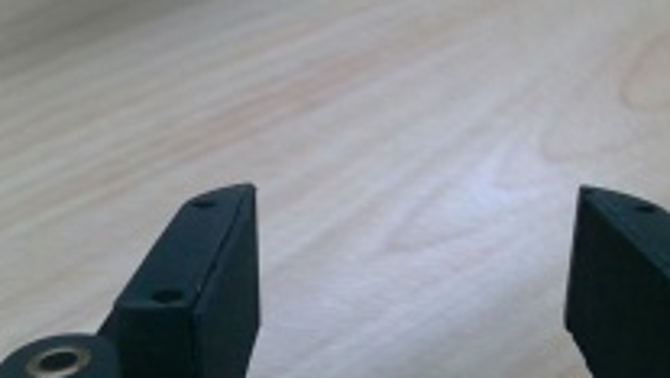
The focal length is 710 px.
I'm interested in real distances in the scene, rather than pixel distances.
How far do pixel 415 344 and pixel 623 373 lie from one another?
0.059m

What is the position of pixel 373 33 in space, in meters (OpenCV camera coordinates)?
(0.011, -0.044, 0.198)

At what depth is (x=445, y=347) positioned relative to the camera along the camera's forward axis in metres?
0.139

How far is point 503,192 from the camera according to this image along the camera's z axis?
16.3cm

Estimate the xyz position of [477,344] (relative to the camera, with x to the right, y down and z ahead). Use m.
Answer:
(0.028, 0.031, 0.139)

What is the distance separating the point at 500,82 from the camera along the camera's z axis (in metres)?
0.186

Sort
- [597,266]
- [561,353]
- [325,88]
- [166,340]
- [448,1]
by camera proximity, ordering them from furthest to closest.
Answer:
1. [448,1]
2. [325,88]
3. [561,353]
4. [597,266]
5. [166,340]

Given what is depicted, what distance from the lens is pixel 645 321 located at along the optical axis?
7.9 cm

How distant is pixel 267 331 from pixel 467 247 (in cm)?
4.7

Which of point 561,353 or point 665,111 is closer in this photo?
point 561,353

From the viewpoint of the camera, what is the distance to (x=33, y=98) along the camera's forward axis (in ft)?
0.602

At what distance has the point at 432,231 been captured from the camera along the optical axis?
0.156 meters

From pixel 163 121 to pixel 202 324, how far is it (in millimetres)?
115

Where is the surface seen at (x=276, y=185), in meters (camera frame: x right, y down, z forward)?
(-0.013, -0.001, 0.165)

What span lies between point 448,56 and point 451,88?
0.013m

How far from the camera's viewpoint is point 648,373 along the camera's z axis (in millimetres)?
78

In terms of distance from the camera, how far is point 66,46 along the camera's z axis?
0.644ft

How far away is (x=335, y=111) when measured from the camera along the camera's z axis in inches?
7.07

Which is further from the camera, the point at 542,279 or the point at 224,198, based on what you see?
the point at 542,279

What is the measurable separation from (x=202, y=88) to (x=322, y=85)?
0.031 metres

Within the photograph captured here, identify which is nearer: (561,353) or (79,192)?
(561,353)

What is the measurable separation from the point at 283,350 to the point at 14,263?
0.062m

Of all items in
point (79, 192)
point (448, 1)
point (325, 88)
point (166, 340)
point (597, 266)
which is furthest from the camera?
point (448, 1)
